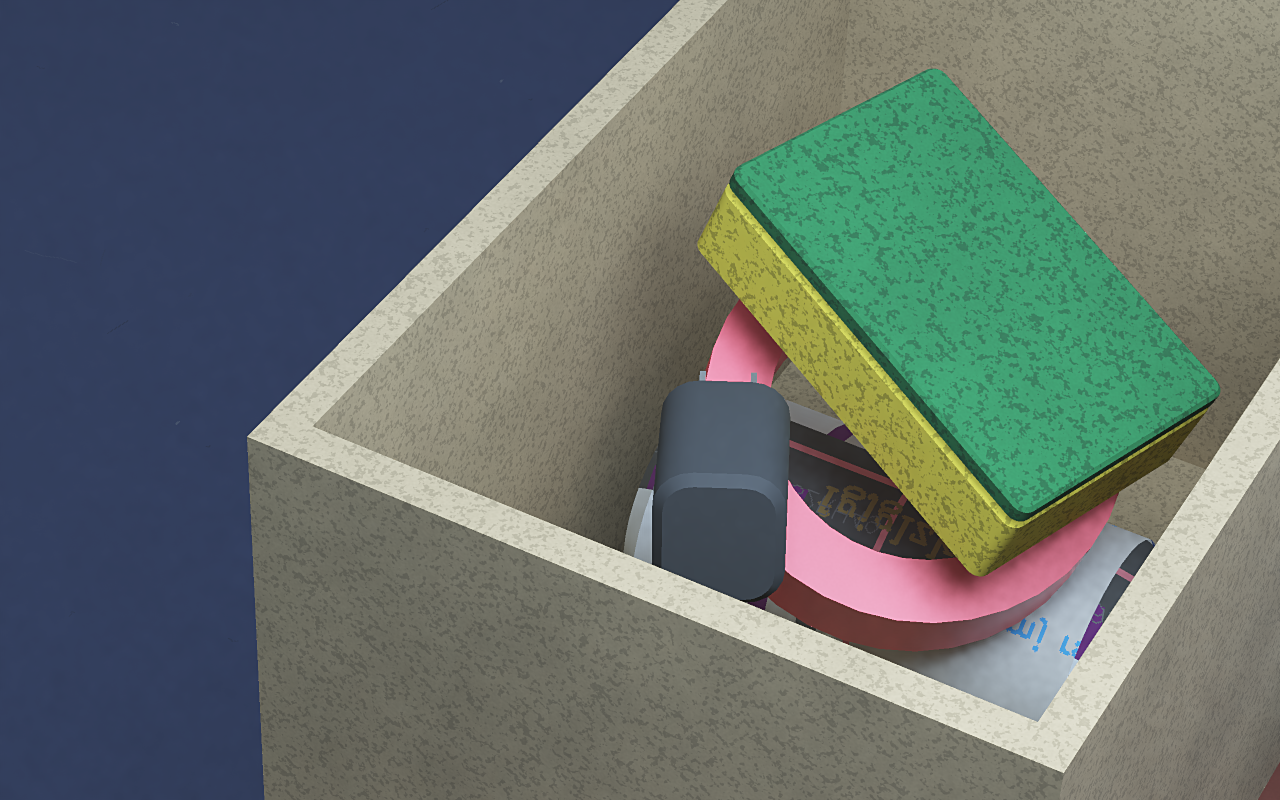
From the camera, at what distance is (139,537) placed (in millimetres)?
2044

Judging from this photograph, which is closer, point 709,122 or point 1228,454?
point 1228,454

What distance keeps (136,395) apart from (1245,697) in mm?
1329

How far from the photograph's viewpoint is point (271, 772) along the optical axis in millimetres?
871

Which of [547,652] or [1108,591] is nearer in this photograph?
[547,652]

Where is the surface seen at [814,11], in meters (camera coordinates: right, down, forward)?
(0.049, -0.109, 1.001)

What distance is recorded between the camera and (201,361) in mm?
2164

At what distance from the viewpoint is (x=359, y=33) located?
7.973 feet

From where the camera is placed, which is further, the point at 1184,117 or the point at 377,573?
the point at 1184,117

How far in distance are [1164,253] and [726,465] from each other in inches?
9.21

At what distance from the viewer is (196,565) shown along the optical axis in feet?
6.656

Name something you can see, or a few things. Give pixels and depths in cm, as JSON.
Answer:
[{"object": "sponge", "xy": [956, 318], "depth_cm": 86.5}]

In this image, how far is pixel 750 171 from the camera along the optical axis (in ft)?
2.859

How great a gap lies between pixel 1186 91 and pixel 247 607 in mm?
1105

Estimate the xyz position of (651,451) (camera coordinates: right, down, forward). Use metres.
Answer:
(0.003, 0.014, 1.007)

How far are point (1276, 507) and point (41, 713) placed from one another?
1204mm

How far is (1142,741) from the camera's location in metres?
0.794

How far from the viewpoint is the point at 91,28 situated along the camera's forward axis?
2.423 metres
